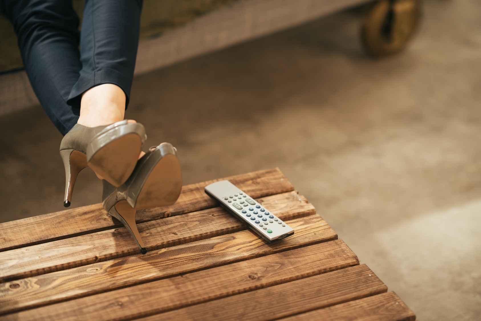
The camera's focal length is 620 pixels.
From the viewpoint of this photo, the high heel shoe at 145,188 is 1.03 m away.
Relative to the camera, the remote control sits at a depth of 1.20 m.
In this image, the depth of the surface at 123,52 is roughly 1.21 m.
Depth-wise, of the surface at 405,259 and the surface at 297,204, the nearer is the surface at 297,204.
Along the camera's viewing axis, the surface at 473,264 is 1.56 m out.
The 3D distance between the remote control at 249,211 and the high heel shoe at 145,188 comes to 0.25 m.
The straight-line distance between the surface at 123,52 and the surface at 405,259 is 0.88 m.
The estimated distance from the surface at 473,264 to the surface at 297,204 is 0.59 m.
